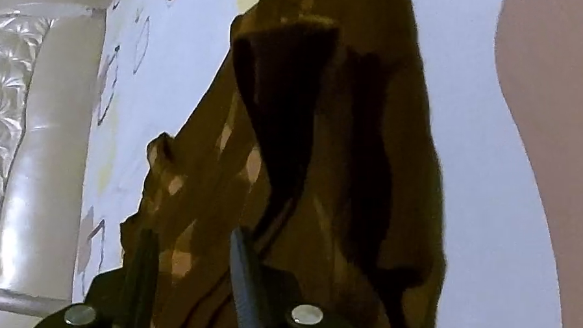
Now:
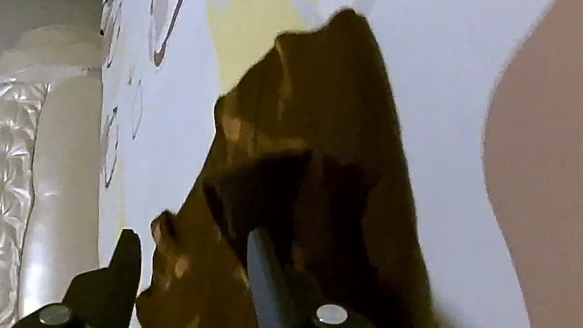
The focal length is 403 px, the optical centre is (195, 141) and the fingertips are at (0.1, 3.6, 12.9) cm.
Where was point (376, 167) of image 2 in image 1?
[394, 61]
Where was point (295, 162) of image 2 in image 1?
[323, 38]
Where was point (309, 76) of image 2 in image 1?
out of view
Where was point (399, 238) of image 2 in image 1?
[410, 129]
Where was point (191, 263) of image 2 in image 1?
[186, 181]
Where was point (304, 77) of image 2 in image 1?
out of view
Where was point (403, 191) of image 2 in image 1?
[416, 88]
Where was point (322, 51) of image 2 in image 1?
out of view
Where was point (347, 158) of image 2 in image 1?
[366, 50]
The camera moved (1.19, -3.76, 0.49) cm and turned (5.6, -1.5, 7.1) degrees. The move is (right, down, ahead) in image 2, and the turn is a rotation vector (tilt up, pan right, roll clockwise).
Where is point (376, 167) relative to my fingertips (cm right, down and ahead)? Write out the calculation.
In image 1: (394, 61)
Lens distortion: too large to triangulate
Depth by eye ≈ 14.7 cm
Right of the camera ≈ 7.1 cm
Down from the camera ≈ 1.0 cm
From the fingertips = (right, down, depth) − fingertips = (7.1, 1.0, 14.7) − (0.1, 3.6, 12.9) = (7.0, -2.6, 1.8) cm
Would the fingertips close on that exact spot? no
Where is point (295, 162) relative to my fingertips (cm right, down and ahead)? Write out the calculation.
In image 1: (323, 38)
Lens distortion: too large to triangulate
Depth by eye ≈ 16.2 cm
Right of the camera = (x − centre x) × depth / focal length = (295 − 195) × 16.2 / 403 = 4.0 cm
Down from the camera = (y − centre y) × depth / focal length = (162 − 141) × 16.2 / 403 = 0.8 cm
From the fingertips = (right, down, depth) − fingertips = (4.0, 0.8, 16.2) − (0.1, 3.6, 12.9) = (3.9, -2.8, 3.3) cm
Would the fingertips close on that exact spot? no
